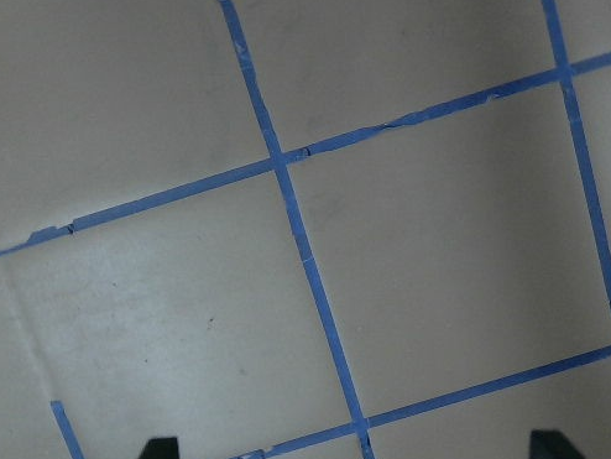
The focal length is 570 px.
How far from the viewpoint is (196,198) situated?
1.548 ft

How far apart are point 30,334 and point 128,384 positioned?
0.304 ft

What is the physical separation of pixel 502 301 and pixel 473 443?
13.4cm

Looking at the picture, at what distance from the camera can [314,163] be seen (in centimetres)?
46.8

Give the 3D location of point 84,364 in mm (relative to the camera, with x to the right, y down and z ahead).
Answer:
(-191, 117, 494)

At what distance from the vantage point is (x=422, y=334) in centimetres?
49.4

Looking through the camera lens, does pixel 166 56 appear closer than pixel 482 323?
Yes

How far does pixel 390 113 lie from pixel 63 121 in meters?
0.260

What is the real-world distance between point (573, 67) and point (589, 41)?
0.023m

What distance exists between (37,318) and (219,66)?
26.1 centimetres

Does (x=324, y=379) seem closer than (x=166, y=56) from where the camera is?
No

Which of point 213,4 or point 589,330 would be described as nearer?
point 213,4

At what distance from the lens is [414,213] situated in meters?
0.475

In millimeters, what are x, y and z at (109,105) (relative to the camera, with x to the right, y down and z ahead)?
(-155, -98, 458)

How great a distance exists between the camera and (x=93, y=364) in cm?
49.4

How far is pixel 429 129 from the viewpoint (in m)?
0.464

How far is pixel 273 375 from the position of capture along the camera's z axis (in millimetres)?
498

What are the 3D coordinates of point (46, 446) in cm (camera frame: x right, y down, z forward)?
(-23.0, 19.2, 50.6)

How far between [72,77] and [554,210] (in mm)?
404

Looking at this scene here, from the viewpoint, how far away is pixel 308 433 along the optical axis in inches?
19.96

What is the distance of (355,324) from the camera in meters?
0.491
